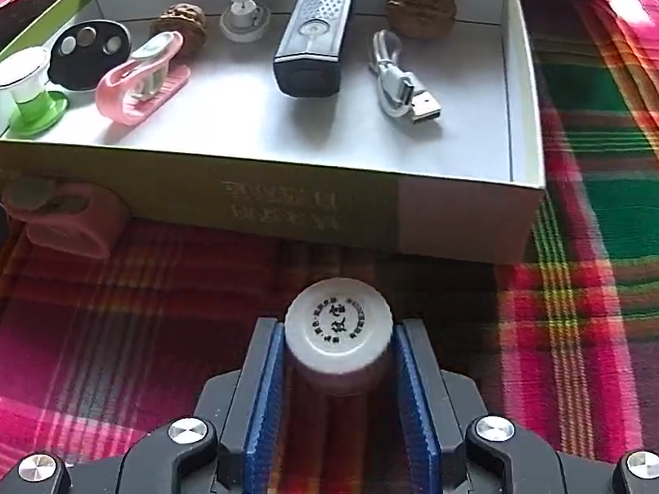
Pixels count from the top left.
Q1. Am I right that the white cap located at x=339, y=321 is wider than 2 in? Write 1 for yes and 0 for no.
A1. 0

Q2. please estimate depth for the box located at x=217, y=136
[inches] Just the number.
A2. 7.7

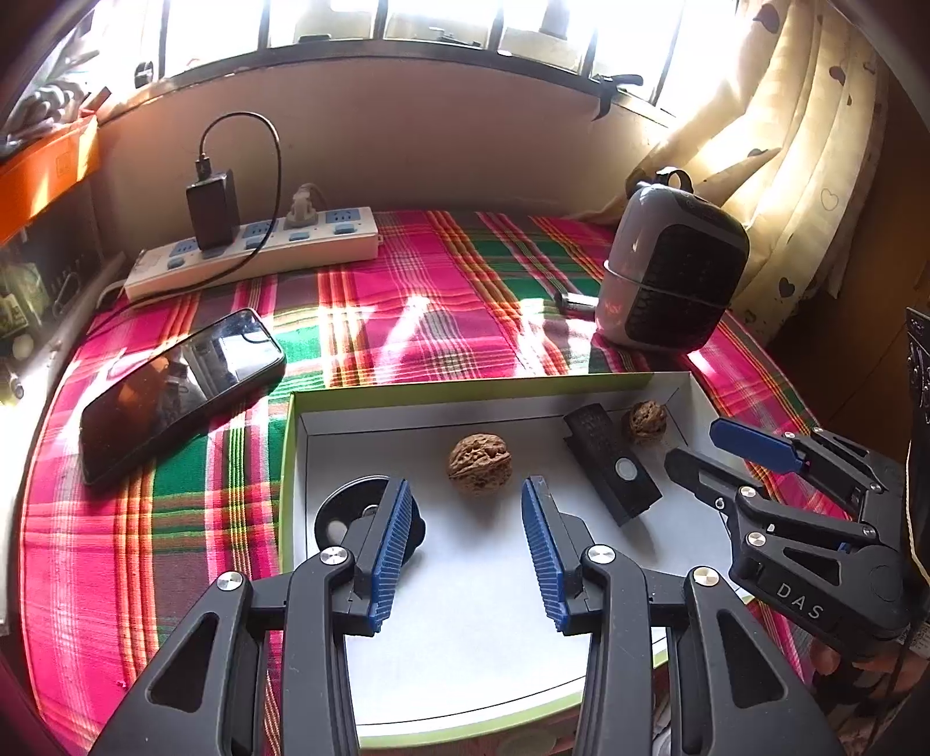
Q3. Am I right that the wrinkly brown walnut located at x=479, y=460 is wider than 0.71 in? Write 1 for yes and 0 for no.
A3. 1

Q4. please estimate depth for the dark phone located at x=156, y=407
[inches] Just the number.
A4. 6.1

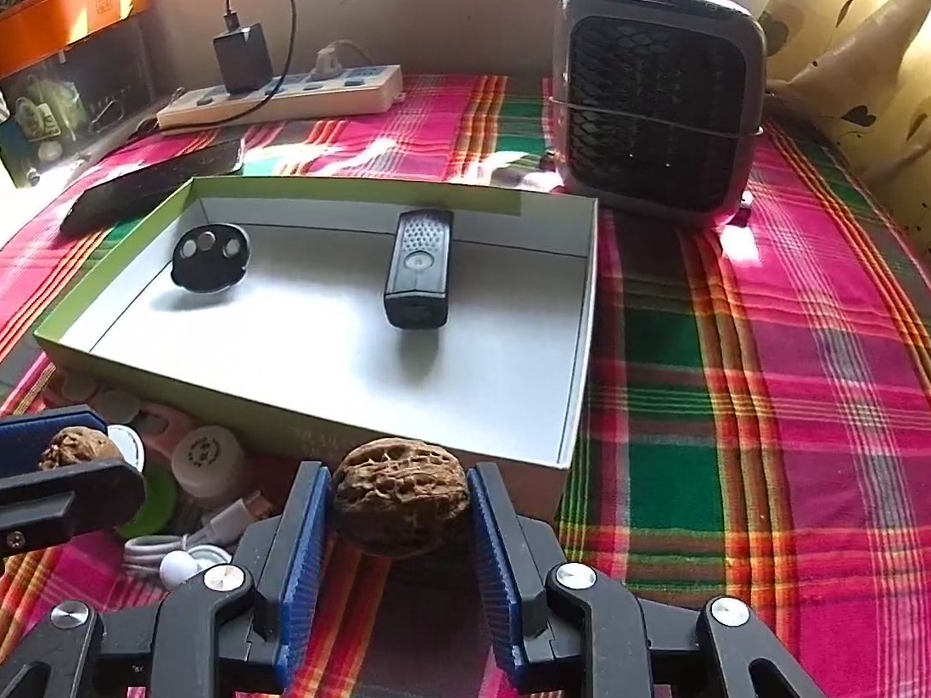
Q5. Am I right that the black remote located at x=417, y=277 is wider than 2 in? Write 1 for yes and 0 for no.
A5. 0

Q6. please estimate depth for the black remote located at x=417, y=277
[inches] Just the number.
A6. 8.7

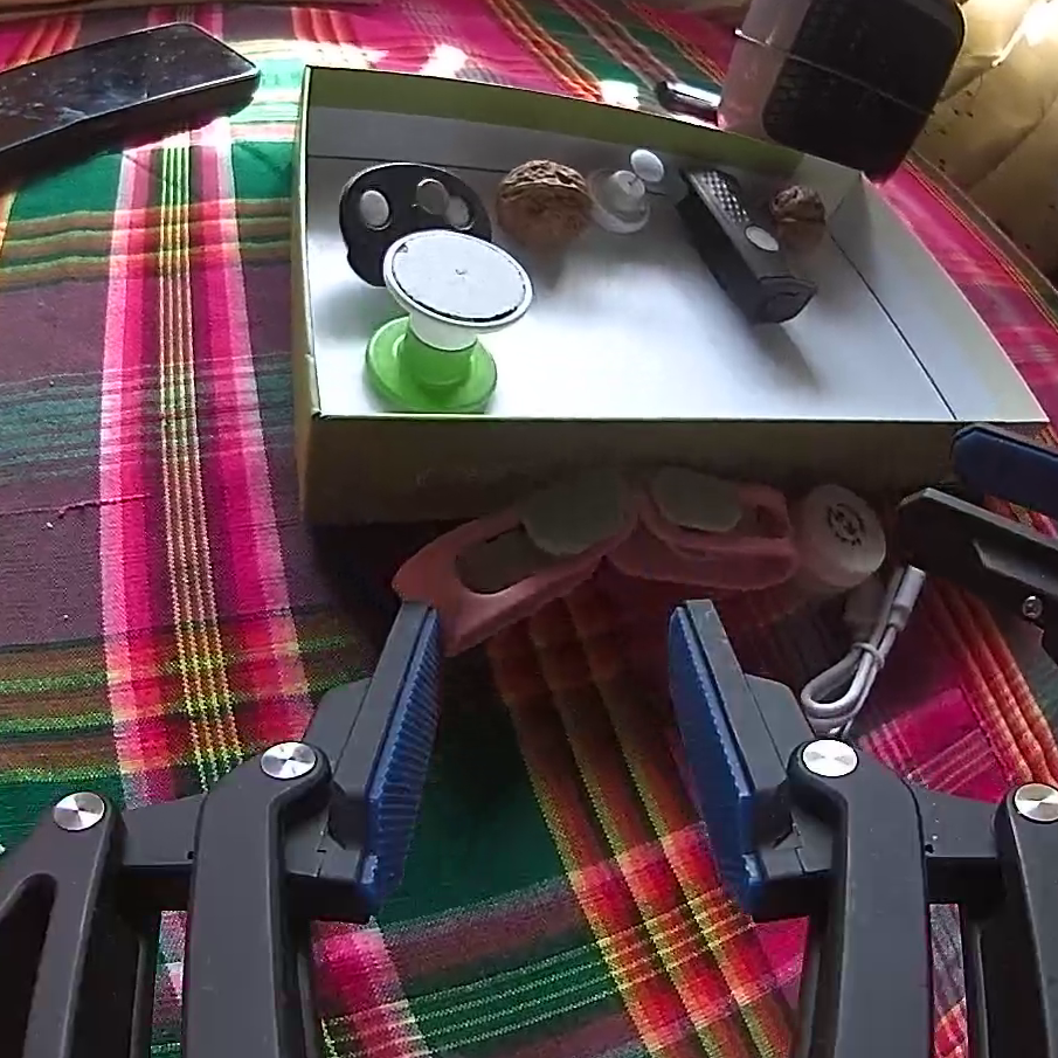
Q7. please estimate depth for the white cap located at x=836, y=527
[inches] Just the number.
A7. 6.6

